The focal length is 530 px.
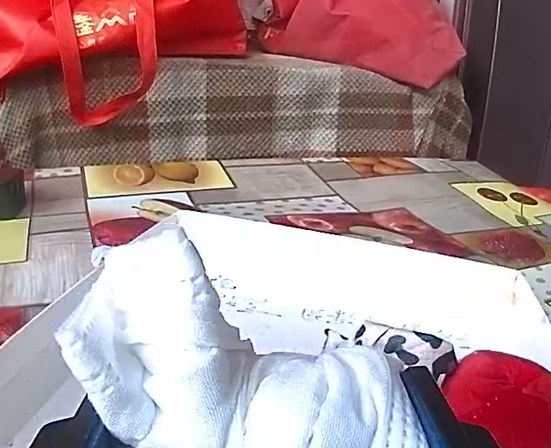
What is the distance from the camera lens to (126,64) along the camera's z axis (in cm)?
65.4

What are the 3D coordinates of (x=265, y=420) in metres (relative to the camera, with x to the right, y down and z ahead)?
(-0.002, 0.034, 0.088)

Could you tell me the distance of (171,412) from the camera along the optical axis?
8.7cm

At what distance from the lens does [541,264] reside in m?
0.448

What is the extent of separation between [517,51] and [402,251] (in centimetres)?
68.7

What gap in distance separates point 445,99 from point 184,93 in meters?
0.401

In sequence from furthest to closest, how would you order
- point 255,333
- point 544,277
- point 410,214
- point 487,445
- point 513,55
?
point 513,55 → point 410,214 → point 544,277 → point 255,333 → point 487,445

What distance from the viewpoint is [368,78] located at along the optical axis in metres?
0.763

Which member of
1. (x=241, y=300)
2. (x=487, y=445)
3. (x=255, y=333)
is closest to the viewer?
(x=487, y=445)

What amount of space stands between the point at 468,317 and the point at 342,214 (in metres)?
0.209

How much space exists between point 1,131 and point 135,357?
67.3cm

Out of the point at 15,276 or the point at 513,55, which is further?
the point at 513,55

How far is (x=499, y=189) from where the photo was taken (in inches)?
25.30

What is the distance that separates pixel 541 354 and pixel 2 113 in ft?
2.225

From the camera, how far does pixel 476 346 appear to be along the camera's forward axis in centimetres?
31.4

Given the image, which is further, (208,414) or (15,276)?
(15,276)

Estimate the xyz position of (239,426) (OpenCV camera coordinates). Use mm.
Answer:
(-6, 36, 88)

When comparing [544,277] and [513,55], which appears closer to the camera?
[544,277]

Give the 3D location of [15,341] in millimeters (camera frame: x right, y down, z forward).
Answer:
(-114, 51, 208)

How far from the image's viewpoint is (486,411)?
189 millimetres

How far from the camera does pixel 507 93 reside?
0.858 m

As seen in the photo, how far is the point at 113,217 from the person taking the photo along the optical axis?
0.472 metres

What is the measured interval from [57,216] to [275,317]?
0.809 ft
